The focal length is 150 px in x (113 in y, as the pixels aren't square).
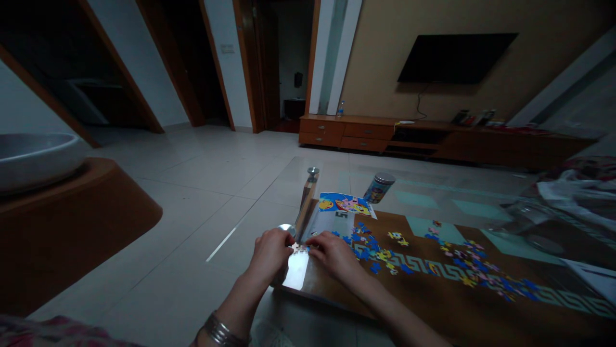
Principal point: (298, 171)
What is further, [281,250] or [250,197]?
[250,197]

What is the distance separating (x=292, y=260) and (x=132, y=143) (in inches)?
89.16

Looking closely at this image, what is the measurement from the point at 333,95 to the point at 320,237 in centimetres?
193.7

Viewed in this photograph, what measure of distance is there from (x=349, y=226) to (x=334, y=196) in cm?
12.2

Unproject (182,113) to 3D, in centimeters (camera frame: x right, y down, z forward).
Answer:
(-171.1, -113.0, 222.2)

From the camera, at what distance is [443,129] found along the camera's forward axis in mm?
1363

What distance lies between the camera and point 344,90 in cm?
163.9

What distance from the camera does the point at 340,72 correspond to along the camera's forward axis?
1536 mm

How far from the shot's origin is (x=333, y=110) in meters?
1.822

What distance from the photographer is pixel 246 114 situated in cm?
216.8

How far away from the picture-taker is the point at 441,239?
0.365 meters

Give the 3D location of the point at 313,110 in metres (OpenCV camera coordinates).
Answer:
(0.193, -0.994, 1.846)

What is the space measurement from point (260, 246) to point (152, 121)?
106.84 inches

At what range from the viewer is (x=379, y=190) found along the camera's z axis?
17.12 inches

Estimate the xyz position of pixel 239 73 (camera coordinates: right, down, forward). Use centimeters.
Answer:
(-70.3, -155.6, 180.2)

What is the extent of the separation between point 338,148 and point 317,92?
2.848 feet

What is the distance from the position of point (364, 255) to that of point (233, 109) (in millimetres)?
2529

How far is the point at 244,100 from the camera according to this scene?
2035 mm

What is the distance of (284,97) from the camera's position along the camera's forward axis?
8.960ft
